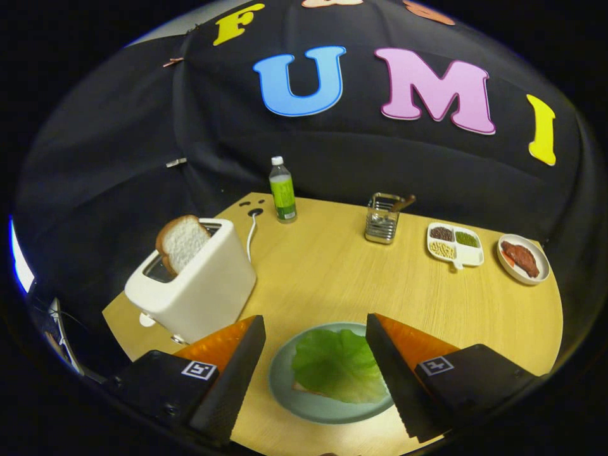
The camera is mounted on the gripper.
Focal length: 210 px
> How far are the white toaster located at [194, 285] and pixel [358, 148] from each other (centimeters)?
59.8 centimeters.
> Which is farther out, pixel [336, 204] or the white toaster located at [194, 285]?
Pixel [336, 204].
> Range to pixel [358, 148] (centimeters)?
59.0 centimeters.
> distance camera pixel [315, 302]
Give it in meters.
0.354 meters.
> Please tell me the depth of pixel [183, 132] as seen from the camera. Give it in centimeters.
74.2 centimeters.
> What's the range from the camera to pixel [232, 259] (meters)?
0.314 meters.
